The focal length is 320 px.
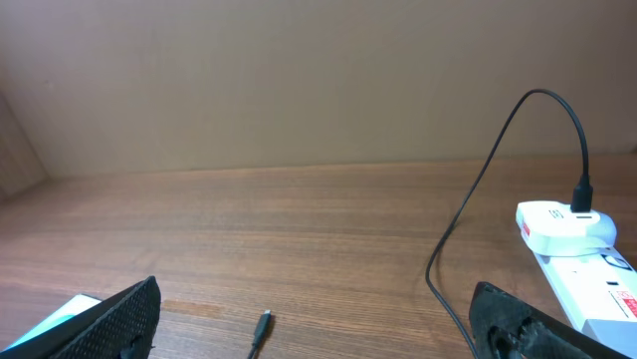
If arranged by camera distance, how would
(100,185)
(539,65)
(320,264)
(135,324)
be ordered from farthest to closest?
(100,185) > (539,65) > (320,264) > (135,324)

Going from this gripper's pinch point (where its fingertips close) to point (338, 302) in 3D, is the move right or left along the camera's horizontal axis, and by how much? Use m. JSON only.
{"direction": "right", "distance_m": 0.024}

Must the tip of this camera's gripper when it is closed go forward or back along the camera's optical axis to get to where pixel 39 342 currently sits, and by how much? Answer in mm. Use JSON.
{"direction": "back", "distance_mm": 35}

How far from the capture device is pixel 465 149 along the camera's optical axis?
577 mm

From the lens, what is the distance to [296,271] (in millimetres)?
383

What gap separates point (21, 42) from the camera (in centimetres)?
72.1

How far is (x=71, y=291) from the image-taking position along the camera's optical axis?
0.422 metres

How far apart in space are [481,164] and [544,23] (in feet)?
0.730

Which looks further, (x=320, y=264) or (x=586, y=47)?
(x=586, y=47)

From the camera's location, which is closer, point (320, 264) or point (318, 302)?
point (318, 302)

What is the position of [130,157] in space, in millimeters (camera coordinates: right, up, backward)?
(-460, 54, -800)

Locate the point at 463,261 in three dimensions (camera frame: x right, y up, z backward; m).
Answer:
(0.162, -0.091, -0.351)

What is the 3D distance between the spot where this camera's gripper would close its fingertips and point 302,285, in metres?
0.280

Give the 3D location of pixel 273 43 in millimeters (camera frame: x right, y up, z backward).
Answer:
(-75, 242, -577)

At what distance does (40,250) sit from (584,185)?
0.756 meters

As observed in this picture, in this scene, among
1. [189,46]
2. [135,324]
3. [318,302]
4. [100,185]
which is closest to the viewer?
[135,324]

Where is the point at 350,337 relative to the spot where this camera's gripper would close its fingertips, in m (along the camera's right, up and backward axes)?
(0.032, -0.109, -0.196)

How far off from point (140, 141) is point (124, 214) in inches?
9.14

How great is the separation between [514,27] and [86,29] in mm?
797

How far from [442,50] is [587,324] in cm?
41.5

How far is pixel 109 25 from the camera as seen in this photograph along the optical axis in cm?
64.4

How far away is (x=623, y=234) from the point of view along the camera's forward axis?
13.61 inches

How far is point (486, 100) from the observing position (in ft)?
1.739

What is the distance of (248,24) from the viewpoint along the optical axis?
57.2 cm

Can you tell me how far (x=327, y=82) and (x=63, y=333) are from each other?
56.5cm

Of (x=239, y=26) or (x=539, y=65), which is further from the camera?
(x=239, y=26)

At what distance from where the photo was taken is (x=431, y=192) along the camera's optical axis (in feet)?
1.612
